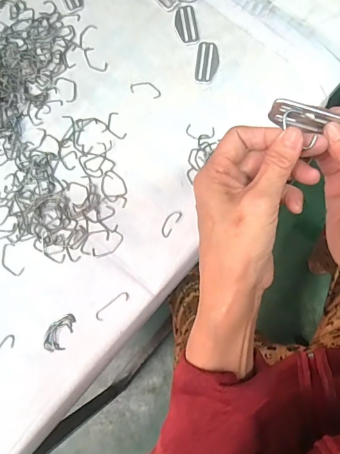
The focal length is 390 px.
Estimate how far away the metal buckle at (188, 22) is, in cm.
52.4
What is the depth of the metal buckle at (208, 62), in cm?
50.8
